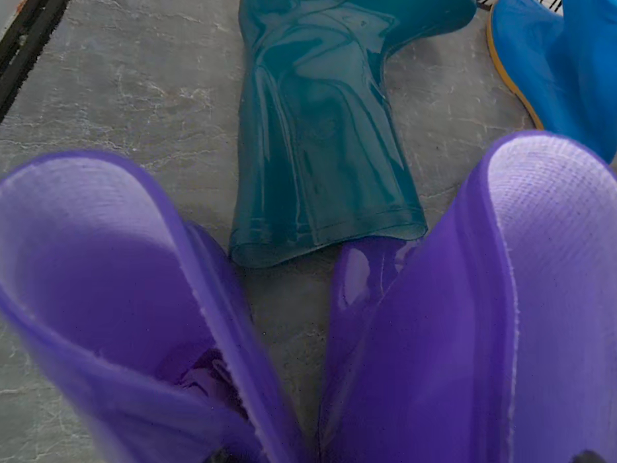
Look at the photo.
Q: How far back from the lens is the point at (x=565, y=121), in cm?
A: 41 centimetres
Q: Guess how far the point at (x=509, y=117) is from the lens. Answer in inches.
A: 18 inches
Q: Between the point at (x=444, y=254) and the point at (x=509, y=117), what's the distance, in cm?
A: 41 centimetres
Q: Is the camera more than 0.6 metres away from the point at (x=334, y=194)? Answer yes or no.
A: no
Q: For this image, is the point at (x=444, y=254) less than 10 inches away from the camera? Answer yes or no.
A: yes
